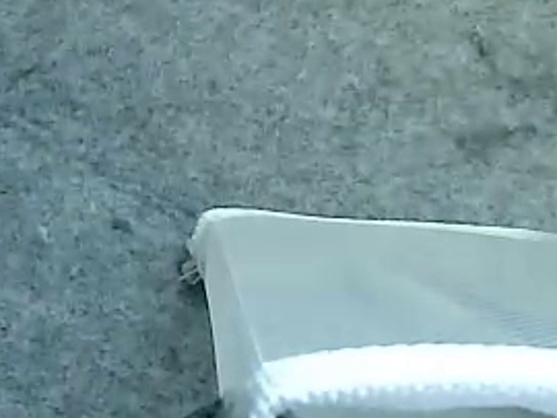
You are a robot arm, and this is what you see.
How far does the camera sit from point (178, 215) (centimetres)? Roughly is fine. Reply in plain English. It's roughly 32 centimeters from the lens.
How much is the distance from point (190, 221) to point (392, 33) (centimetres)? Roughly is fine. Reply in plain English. Roughly 11 centimeters in a straight line.
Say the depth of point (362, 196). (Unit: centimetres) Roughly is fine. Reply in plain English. Somewhere near 33 centimeters.
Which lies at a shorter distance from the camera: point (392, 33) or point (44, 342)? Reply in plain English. Point (44, 342) is nearer the lens.
